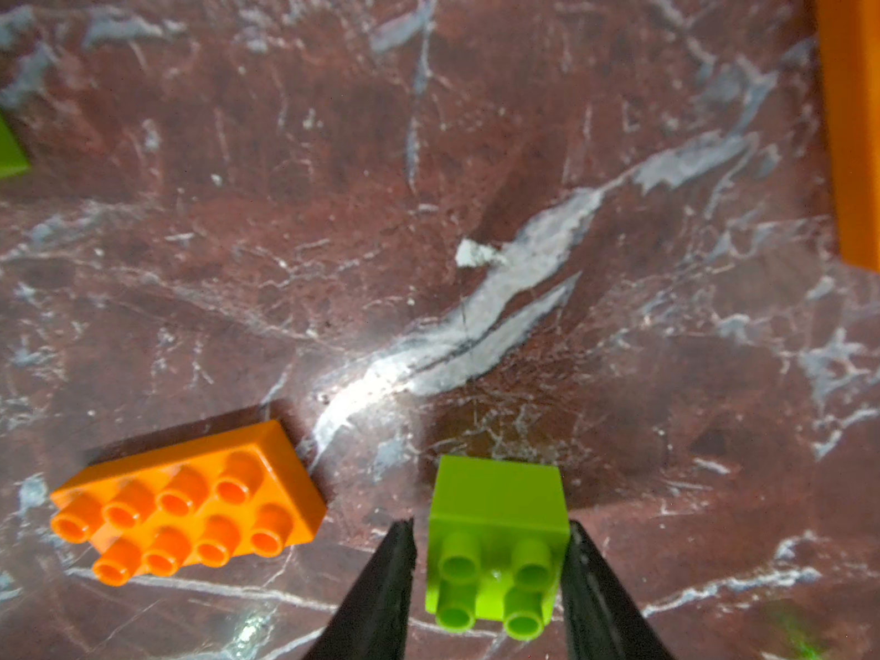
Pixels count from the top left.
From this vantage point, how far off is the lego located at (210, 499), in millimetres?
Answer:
It's roughly 96 millimetres from the lens.
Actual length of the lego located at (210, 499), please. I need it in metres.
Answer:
0.064 metres.
